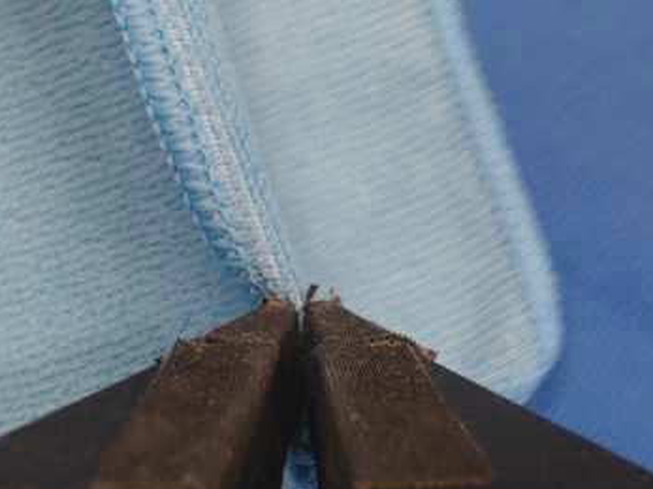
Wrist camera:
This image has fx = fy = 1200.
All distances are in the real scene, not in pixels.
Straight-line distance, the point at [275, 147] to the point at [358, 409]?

8.0 cm

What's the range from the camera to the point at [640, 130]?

19.0 cm

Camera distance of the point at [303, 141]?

18.9 cm

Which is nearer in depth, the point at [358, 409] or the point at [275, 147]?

the point at [358, 409]

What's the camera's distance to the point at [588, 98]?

19.1 cm

